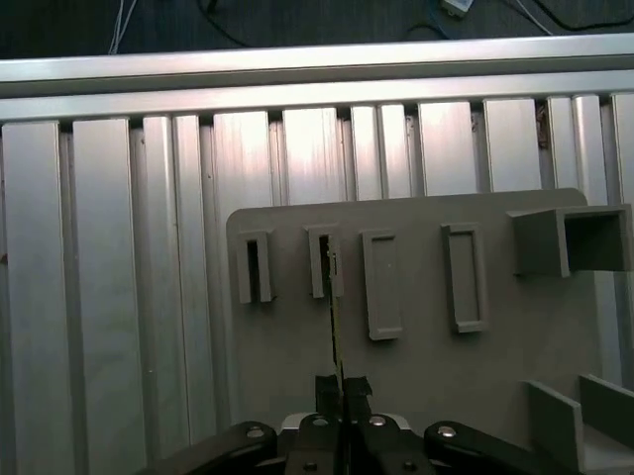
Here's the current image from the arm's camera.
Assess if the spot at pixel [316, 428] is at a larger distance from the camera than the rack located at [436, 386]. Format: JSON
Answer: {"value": false}
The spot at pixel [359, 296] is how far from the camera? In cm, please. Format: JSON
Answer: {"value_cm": 21.5}
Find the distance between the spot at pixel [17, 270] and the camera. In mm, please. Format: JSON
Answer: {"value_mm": 219}
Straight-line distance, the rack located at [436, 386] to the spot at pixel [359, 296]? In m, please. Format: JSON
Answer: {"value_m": 0.066}
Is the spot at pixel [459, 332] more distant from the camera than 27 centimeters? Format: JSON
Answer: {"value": false}
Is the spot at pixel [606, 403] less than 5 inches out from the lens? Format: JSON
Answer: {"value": false}
